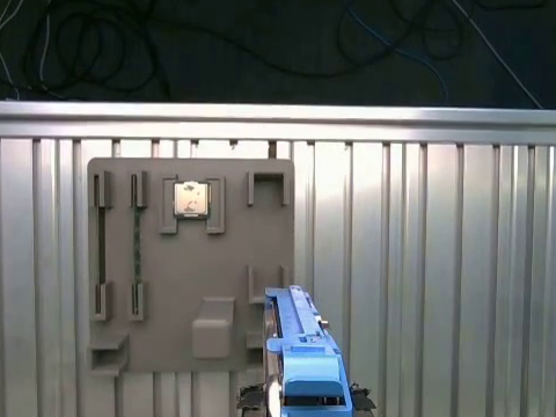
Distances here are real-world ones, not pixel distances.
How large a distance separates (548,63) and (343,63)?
1.984ft

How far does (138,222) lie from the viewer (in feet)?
1.48

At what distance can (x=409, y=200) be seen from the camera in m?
0.48

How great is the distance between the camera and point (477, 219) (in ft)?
1.60

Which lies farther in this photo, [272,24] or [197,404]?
[272,24]

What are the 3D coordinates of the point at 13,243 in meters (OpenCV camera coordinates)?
(-0.269, 0.036, 0.458)

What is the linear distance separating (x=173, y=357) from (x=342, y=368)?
0.36 m

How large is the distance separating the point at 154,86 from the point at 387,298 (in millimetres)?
1025

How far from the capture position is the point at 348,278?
478 mm

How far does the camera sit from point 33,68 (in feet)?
4.19

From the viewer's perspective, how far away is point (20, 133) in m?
0.46

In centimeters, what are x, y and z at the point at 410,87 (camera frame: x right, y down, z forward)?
(37.9, -34.5, 133.5)

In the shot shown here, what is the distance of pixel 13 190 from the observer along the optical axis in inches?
18.07

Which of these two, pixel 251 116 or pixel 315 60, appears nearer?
pixel 251 116

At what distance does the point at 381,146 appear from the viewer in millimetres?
483

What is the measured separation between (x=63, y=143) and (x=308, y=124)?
0.25 m

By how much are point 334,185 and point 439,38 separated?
1057 mm

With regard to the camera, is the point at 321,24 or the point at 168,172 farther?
the point at 321,24

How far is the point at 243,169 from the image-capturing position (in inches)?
18.32

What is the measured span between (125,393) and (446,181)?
402mm

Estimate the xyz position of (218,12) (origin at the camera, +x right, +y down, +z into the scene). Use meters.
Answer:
(-0.166, -0.542, 1.295)
